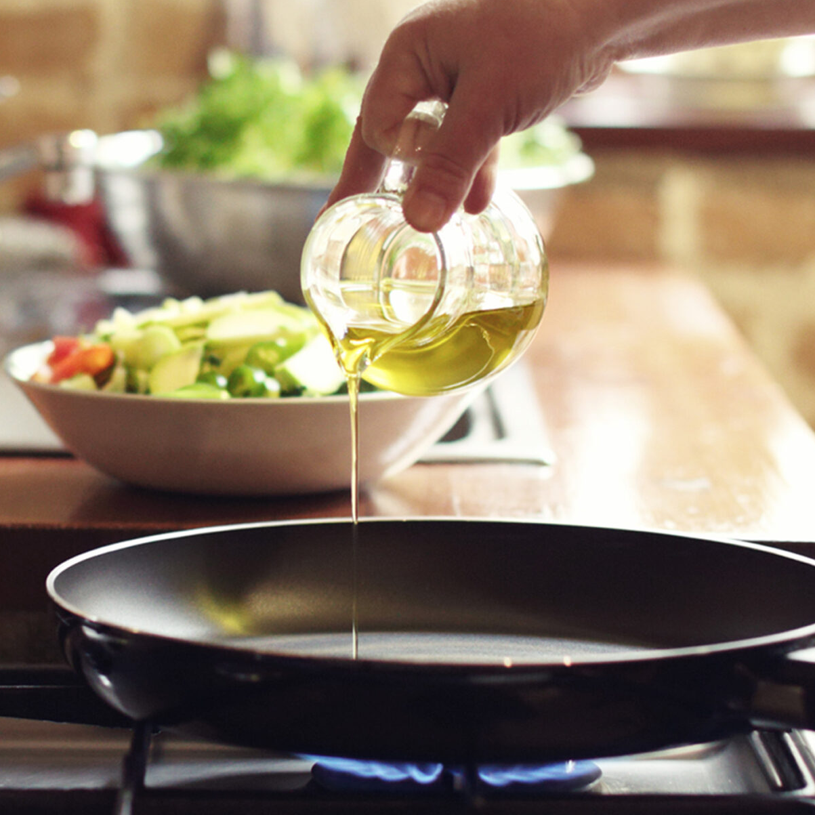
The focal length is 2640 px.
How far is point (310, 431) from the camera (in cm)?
119.1
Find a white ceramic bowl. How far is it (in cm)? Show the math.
Pixel: (235, 435)
Endpoints: (48, 425), (433, 442)
Size in pixels = √((433 - 48)² + (442 - 425)²) = 385 px
Actual size ≈ 17.4 cm
Distance from the camera = focal length · actual size / size in pixels = 2640 · 17.4 / 385 = 119.3 cm
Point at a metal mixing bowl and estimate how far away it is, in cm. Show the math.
Pixel: (253, 222)
Endpoints: (114, 233), (592, 174)
Size in pixels = √((592 - 114)² + (233 - 174)²) = 482 px
Actual size ≈ 30.0 cm
Distance from the camera = focal length · actual size / size in pixels = 2640 · 30.0 / 482 = 164.3 cm
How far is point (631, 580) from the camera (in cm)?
108.1
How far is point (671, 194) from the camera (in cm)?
206.4
